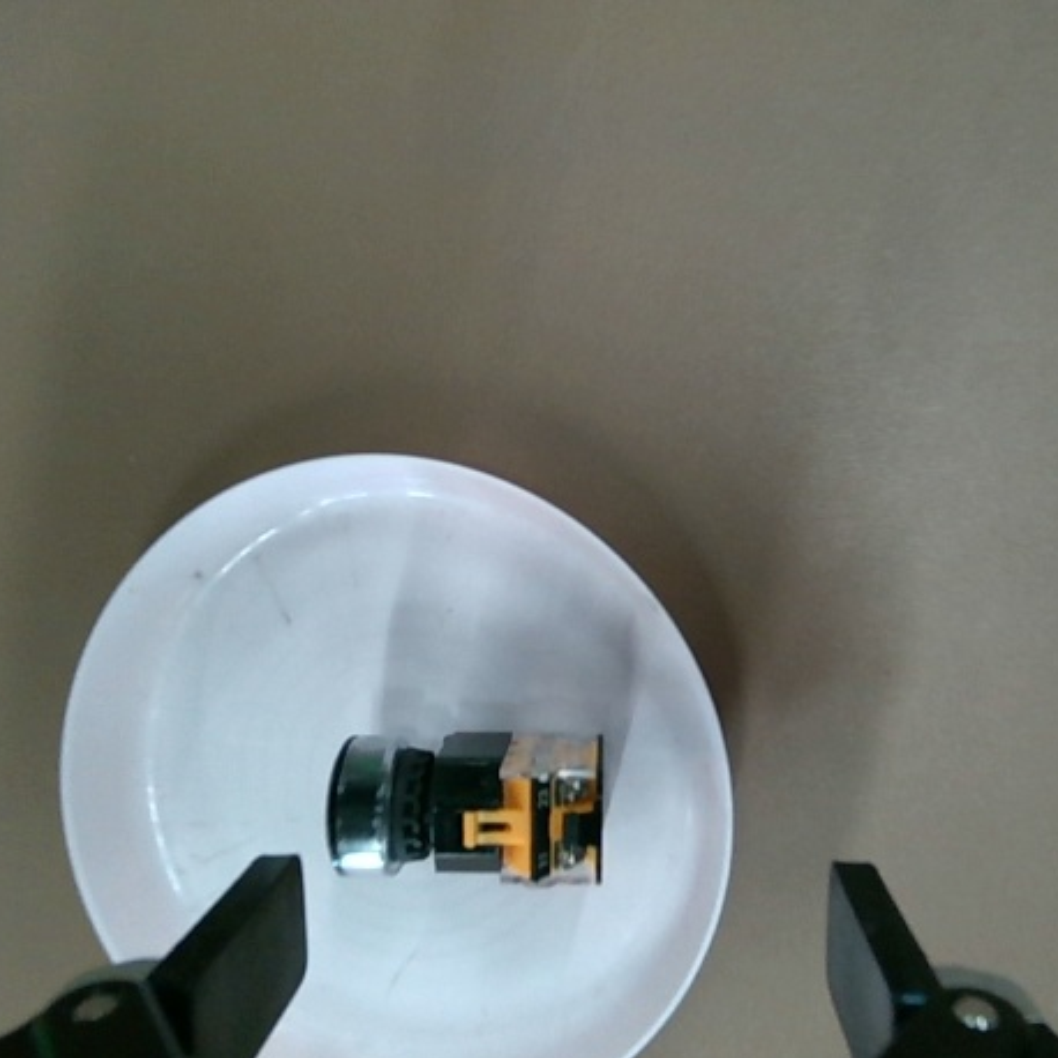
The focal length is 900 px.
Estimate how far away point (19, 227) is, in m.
0.26
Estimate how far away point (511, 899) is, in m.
0.25
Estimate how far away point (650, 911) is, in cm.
24.4
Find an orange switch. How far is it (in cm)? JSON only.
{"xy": [479, 809], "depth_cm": 21.4}
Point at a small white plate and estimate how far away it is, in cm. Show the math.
Position in the image: (190, 671)
Endpoints: (61, 781), (728, 781)
Span in pixels = 728 - 61 = 667 px
True span ~ 18.4 cm
Distance from the camera = focal length * true span / span in pixels = 900 * 18.4 / 667 = 24.8 cm
